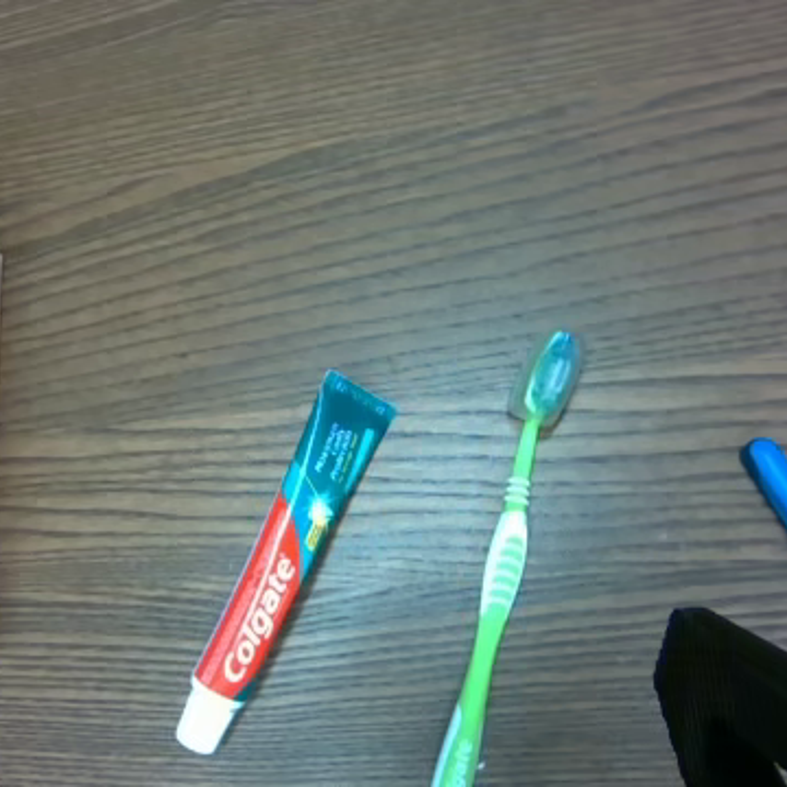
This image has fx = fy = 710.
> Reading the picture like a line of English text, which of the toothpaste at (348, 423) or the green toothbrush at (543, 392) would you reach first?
the toothpaste
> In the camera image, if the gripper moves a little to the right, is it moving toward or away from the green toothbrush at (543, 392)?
toward
